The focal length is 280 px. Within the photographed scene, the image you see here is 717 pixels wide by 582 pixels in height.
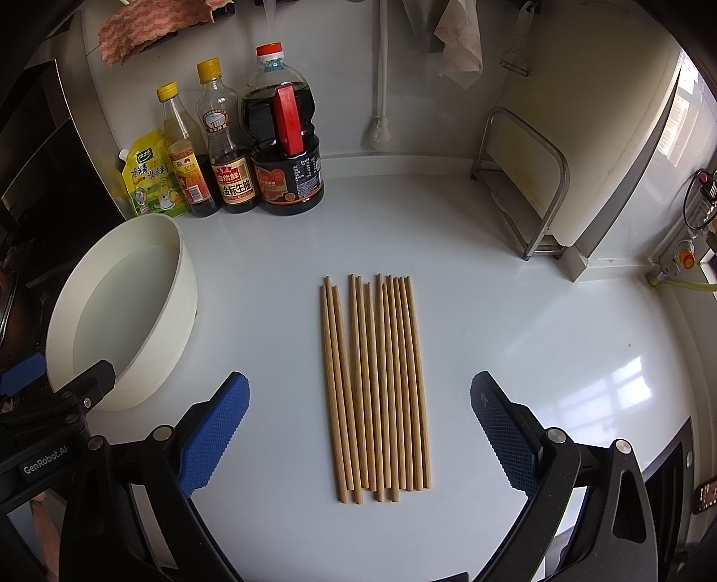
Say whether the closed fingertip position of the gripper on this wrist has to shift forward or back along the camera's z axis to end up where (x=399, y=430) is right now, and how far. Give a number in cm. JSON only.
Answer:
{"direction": "forward", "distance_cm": 10.9}

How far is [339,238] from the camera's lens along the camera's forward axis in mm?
371

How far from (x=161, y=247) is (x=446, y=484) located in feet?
1.584

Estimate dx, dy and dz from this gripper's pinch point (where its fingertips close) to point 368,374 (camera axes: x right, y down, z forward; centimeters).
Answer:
(0.7, 3.2, 13.9)

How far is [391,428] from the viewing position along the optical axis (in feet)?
0.784

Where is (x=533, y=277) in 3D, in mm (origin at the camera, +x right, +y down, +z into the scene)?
(247, -40, 337)

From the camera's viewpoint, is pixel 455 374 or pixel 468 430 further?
pixel 455 374

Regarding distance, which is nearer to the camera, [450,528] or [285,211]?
[450,528]

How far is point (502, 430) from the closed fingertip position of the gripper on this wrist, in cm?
7.0

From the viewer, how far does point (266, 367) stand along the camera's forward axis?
27.4cm

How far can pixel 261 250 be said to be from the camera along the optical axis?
0.363 m

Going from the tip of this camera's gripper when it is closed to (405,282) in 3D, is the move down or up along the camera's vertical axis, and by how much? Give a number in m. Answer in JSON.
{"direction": "up", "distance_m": 0.064}

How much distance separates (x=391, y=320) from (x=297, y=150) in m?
0.246

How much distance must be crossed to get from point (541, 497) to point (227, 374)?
0.294 metres

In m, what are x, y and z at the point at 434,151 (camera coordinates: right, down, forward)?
(0.134, -0.276, 0.428)

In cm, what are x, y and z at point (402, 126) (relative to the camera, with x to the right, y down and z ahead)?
(6.9, -29.7, 38.4)

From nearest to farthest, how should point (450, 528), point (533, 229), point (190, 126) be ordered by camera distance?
point (450, 528), point (190, 126), point (533, 229)

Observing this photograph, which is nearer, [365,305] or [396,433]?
[396,433]

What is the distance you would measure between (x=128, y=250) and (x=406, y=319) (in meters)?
0.449

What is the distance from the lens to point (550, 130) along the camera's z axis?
23.6 centimetres

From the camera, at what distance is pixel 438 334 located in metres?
0.295

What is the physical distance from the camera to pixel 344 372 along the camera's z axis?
269 millimetres

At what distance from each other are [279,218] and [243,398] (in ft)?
1.149

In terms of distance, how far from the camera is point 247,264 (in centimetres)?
34.9

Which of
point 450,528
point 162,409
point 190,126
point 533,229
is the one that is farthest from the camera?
point 533,229

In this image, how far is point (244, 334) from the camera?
0.295 m

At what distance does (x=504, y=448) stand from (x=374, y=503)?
18.7cm
